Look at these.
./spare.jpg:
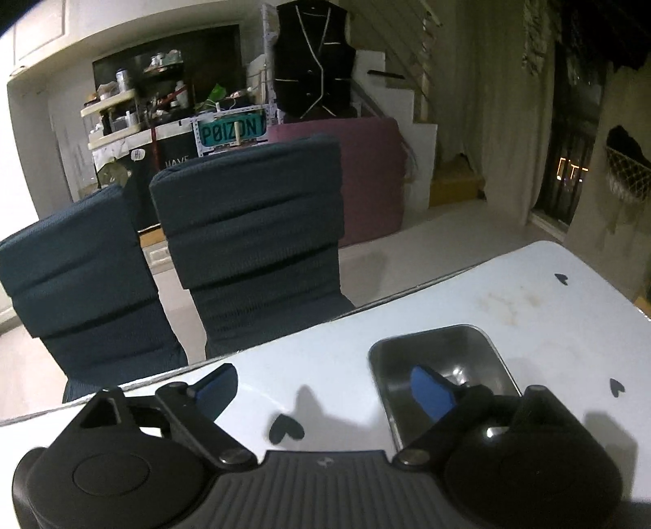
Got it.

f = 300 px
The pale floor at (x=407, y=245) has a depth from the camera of one hundred seventy-five centimetres.
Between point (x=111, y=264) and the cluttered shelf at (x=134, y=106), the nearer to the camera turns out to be point (x=111, y=264).
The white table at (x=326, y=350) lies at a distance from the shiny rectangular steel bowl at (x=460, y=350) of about twelve centimetres.
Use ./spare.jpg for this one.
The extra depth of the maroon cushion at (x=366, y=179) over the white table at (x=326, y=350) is one hundred thirty centimetres.
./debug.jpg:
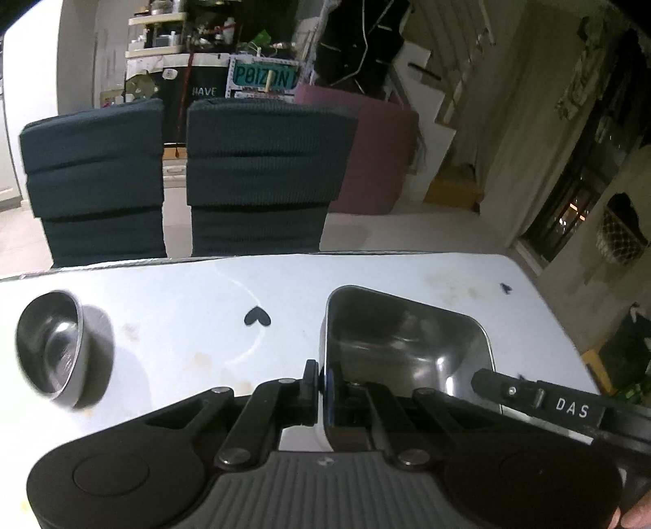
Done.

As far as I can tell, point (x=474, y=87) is one hundred sixty-four centimetres from the camera.
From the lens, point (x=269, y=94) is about one hundred thirty-two centimetres away.
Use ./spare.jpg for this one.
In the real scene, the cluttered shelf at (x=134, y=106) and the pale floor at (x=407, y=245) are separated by one hundred seventy-five centimetres, point to point.
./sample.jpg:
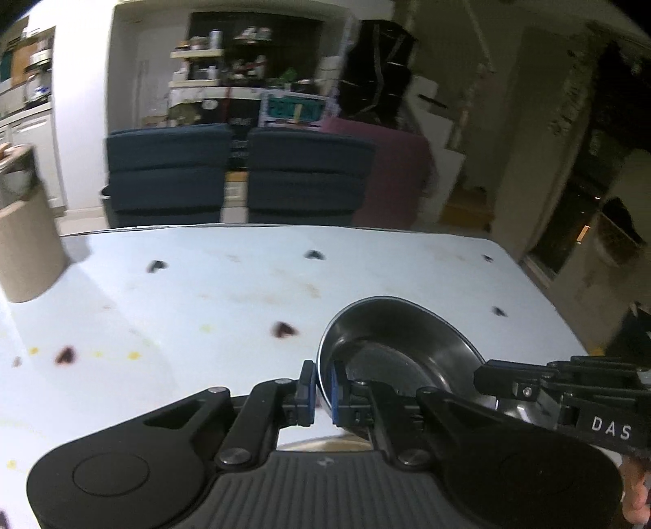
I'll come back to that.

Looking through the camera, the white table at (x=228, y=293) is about thirty-eight centimetres away.
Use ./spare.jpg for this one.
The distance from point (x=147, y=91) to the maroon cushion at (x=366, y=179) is one hundred thirty-two centimetres.
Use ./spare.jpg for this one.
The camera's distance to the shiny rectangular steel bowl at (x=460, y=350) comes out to twenty-three centimetres.
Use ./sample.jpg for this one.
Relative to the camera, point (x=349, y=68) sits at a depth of one hundred thirty-eight centimetres.
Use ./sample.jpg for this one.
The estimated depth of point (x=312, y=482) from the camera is five centimetres.
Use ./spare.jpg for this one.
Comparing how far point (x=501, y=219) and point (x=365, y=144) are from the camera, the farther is point (x=501, y=219).
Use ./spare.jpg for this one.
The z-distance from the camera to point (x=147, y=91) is one hundred eleven centimetres.
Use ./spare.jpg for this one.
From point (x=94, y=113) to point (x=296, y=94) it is one hundred twelve centimetres.
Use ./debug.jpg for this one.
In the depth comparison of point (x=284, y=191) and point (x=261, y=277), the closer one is point (x=261, y=277).
